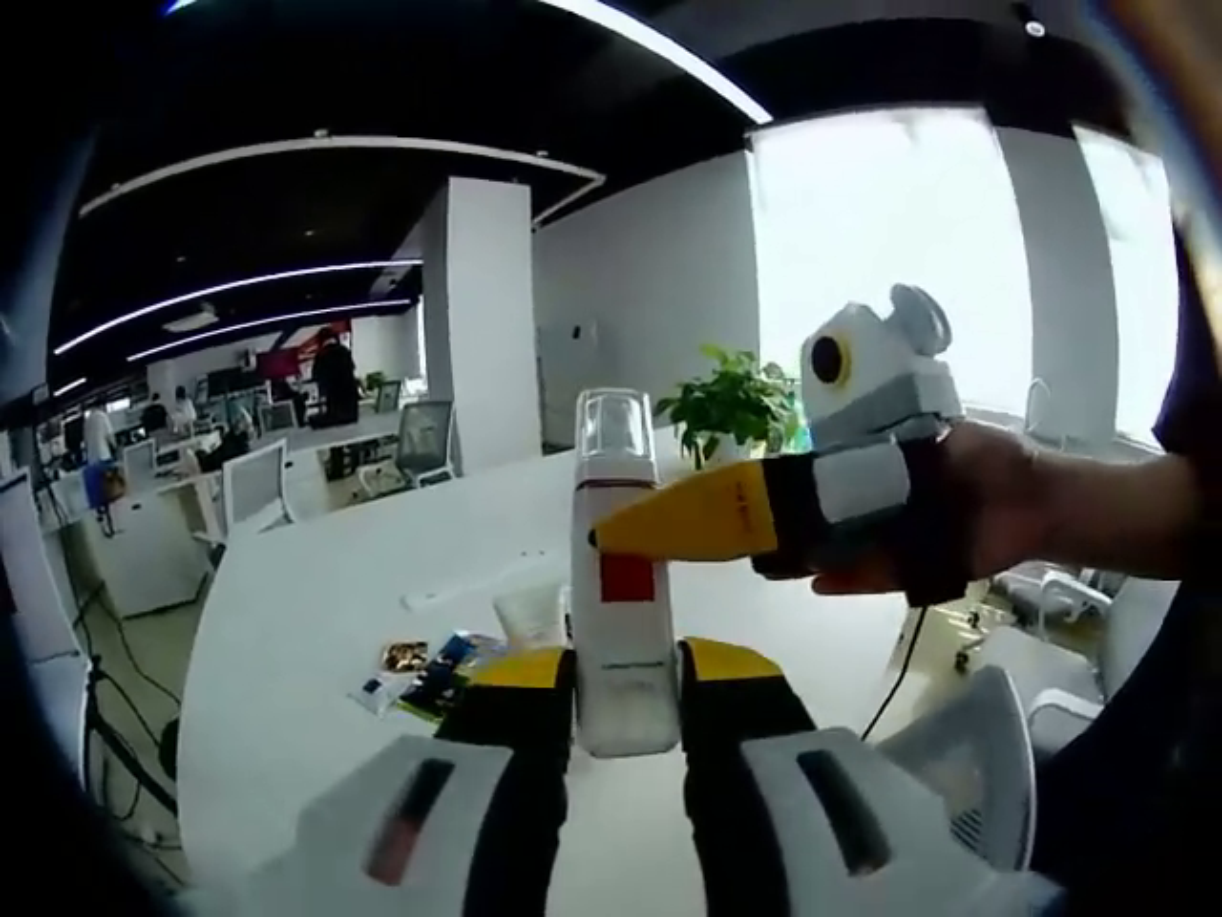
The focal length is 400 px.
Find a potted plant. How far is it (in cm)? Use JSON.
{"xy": [732, 411], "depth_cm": 101.0}
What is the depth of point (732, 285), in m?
2.472
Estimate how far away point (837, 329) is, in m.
0.162
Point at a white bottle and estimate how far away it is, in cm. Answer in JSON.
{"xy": [621, 593], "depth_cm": 10.6}
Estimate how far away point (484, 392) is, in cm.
289.2
